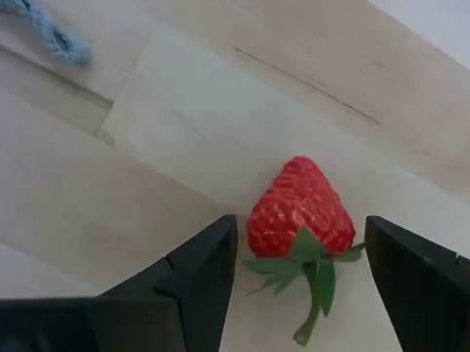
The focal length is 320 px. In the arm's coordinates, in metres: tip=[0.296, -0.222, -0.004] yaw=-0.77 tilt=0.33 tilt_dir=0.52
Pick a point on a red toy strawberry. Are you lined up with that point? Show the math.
Red toy strawberry: pixel (299, 226)
Spot straight below the gripper: (309, 228)
Gap right in the picture ≈ -0.006 m
Gap up in the picture ≈ 0.004 m
Picture right, in the arm's axes = (cos(yaw), sin(yaw)) = (cos(-0.77), sin(-0.77)) = (0.718, -0.696)
Picture up, in the arm's axes = (-sin(yaw), cos(yaw)) = (0.696, 0.718)
Move = gap right * picture right + gap up * picture up = -0.006 * (0.718, -0.696) + 0.004 * (0.696, 0.718) = (-0.002, 0.007) m
Target = tip + move = (0.296, -0.222) + (-0.002, 0.007) = (0.294, -0.215) m
Length of the move = sqrt((-0.002)^2 + 0.007^2) = 0.007 m
Lined up (within 0.02 m)? 0.007 < 0.02, so yes
